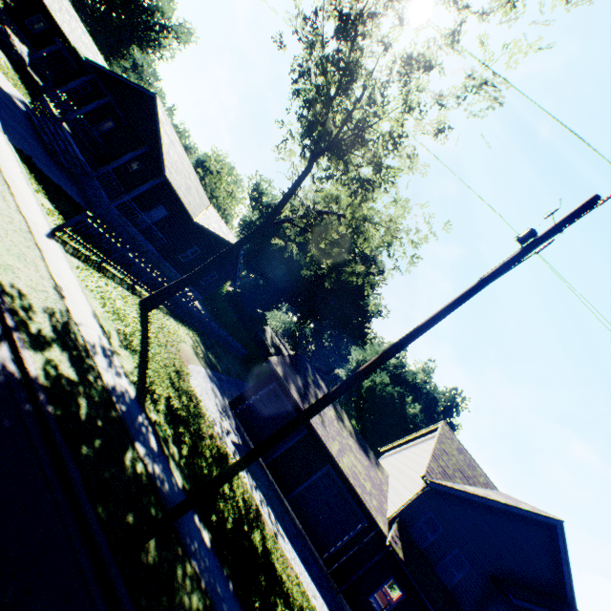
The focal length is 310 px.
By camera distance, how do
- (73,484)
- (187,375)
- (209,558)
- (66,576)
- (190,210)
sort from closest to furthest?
(66,576), (73,484), (209,558), (187,375), (190,210)

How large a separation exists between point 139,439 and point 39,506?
123 inches

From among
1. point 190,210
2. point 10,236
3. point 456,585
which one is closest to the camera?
point 10,236

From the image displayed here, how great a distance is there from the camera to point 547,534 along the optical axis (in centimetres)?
1605

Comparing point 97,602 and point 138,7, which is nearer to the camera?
point 97,602

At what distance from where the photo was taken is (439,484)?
16375mm

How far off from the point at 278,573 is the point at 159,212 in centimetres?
2235

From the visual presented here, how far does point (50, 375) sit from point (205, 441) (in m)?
6.73

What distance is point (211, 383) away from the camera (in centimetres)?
1761

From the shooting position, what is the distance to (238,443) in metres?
15.1

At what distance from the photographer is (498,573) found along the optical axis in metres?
15.6

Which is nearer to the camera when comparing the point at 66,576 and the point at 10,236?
the point at 66,576

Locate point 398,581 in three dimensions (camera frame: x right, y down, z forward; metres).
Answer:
(4.73, 14.03, 15.51)

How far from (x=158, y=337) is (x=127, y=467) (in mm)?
8132

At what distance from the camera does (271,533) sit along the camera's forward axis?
38.8ft

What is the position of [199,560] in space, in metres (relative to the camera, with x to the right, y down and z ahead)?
(-2.32, 5.56, 6.66)

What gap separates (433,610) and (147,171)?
105 feet

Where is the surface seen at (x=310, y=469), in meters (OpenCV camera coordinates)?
(0.29, 9.18, 17.12)

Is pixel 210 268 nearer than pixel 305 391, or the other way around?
pixel 210 268

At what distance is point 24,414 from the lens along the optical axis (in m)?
5.07

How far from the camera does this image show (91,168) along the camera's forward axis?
18.7 meters

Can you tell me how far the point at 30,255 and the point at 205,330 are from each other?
17.9m

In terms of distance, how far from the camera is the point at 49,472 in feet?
15.9
